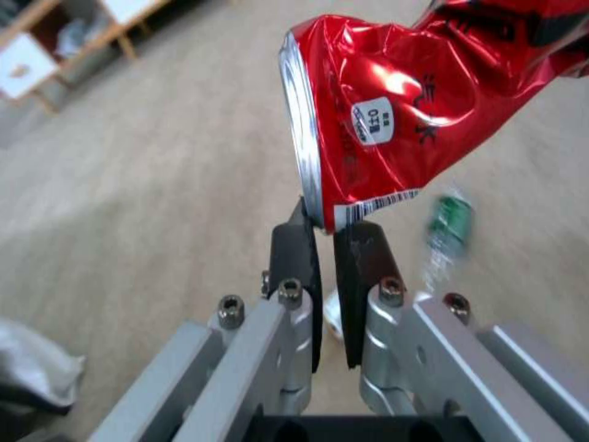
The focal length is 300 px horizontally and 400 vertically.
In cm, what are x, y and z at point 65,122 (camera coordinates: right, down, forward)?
(-137.5, -44.9, 178.1)

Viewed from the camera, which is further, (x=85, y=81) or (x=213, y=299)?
(x=85, y=81)

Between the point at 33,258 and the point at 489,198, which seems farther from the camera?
the point at 33,258

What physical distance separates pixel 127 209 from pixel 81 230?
0.799 feet

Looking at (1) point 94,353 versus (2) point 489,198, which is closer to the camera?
(2) point 489,198

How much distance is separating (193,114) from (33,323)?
74.5cm

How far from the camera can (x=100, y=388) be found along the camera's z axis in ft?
2.37

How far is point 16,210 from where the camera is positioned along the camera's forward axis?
4.950ft

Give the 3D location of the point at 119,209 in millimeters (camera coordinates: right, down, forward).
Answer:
(-623, -33, 1057)

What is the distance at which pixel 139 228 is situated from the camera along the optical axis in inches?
37.49

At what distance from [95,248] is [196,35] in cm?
90.1

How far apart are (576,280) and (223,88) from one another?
1.05m

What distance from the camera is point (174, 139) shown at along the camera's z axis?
1.10 metres

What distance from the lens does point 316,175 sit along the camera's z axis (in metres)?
0.10

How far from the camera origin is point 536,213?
476 millimetres

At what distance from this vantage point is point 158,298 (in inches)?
30.42

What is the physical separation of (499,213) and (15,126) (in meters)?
3.08

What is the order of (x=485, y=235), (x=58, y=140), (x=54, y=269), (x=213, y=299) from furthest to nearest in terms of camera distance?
(x=58, y=140), (x=54, y=269), (x=213, y=299), (x=485, y=235)

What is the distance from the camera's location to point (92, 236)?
1.06 meters

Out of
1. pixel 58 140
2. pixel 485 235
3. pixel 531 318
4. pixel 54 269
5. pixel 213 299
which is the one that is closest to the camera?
pixel 531 318

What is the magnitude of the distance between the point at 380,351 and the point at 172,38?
6.001 ft

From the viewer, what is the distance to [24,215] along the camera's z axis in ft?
4.69

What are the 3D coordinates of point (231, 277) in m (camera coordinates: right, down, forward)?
(-0.146, 0.098, 0.697)
